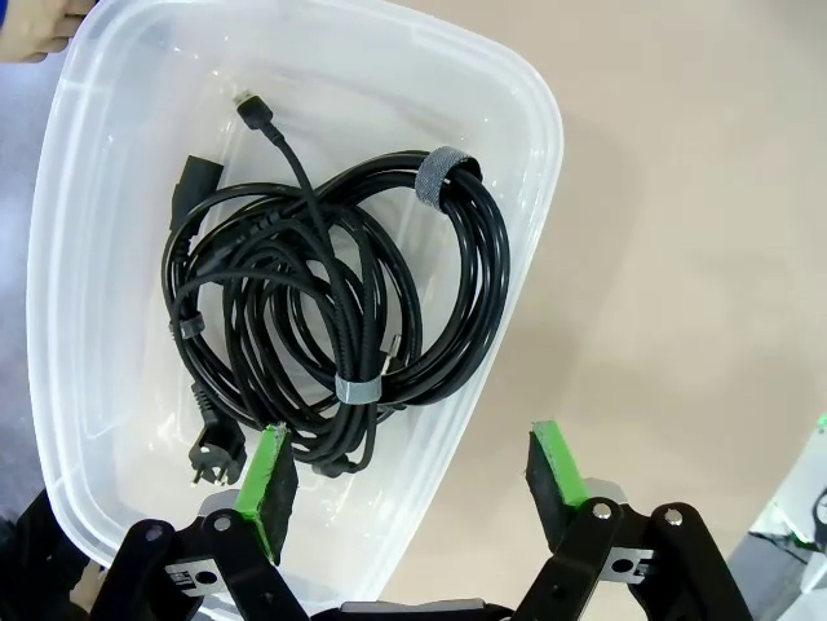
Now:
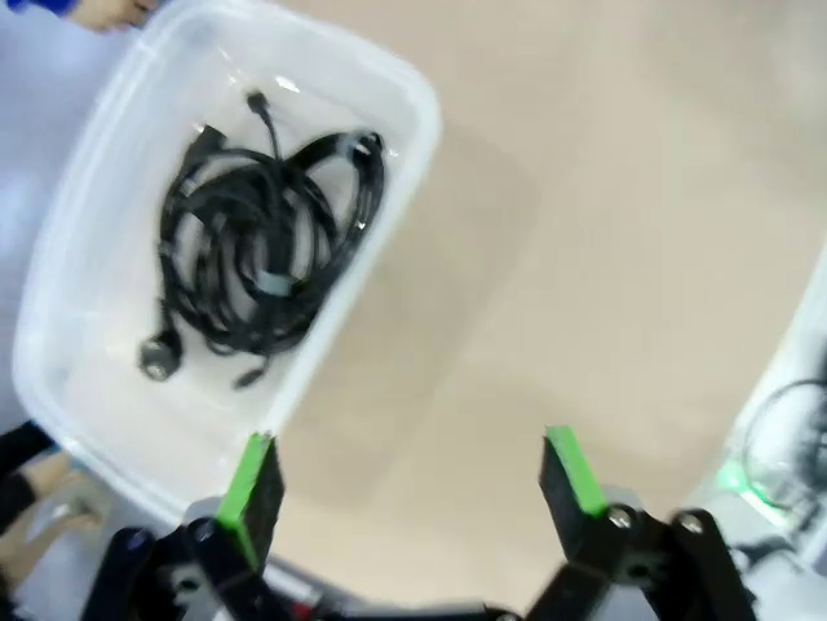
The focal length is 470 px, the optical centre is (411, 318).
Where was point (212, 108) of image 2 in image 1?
[191, 129]
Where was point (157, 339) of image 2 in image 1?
[207, 441]
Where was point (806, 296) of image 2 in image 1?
out of view
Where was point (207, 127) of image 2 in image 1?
[191, 158]
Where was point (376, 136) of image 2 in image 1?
[471, 160]
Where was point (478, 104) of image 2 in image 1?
[549, 60]
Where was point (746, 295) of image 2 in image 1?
out of view
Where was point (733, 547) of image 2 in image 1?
[825, 485]
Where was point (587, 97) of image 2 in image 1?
[674, 38]
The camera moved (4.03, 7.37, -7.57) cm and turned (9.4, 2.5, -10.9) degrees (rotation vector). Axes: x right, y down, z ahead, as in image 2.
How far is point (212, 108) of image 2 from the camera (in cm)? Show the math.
In image 1: (191, 129)
Lens distortion: too large to triangulate
Estimated depth ≈ 32.5 cm
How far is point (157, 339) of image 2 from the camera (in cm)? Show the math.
In image 1: (207, 441)
Lens distortion: too large to triangulate
Estimated depth ≈ 32.4 cm
